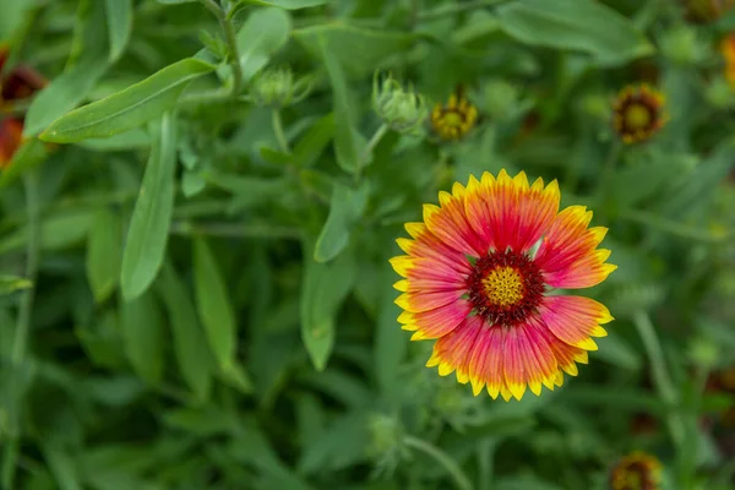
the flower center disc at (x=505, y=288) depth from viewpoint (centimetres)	38.4
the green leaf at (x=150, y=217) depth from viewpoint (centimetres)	42.1
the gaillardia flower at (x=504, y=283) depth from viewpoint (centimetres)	38.7
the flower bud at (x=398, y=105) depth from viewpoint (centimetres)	40.3
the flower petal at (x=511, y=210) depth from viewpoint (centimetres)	37.3
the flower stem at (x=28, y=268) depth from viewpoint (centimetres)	52.1
